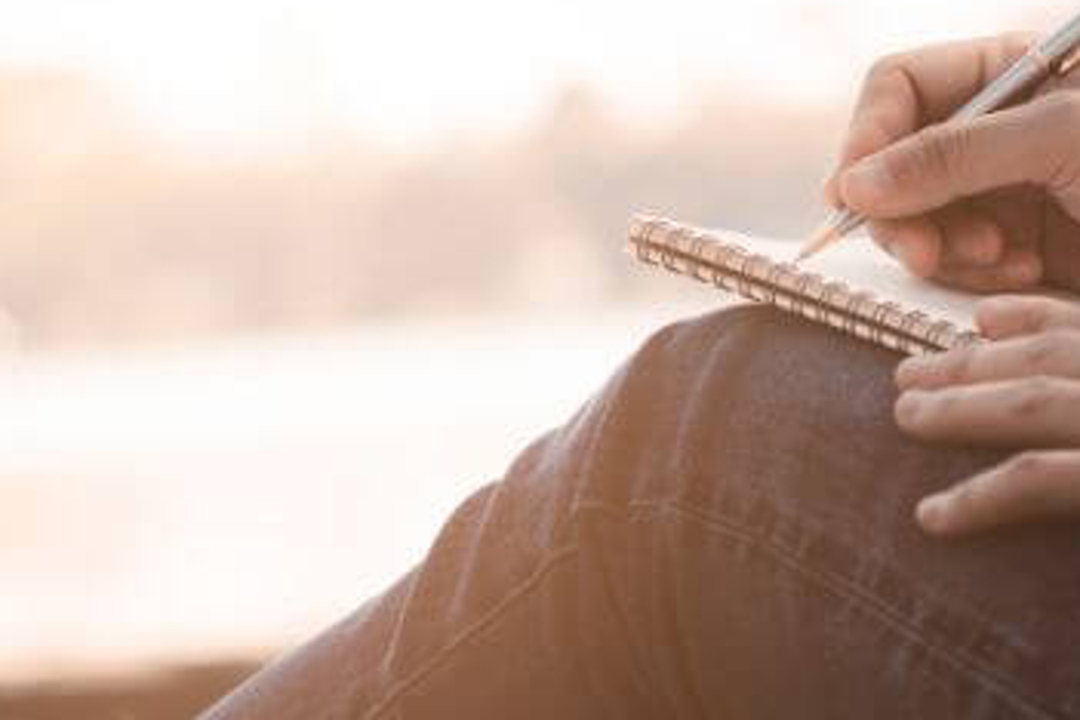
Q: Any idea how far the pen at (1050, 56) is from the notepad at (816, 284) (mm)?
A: 139 millimetres
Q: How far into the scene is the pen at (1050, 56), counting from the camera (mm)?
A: 896 millimetres
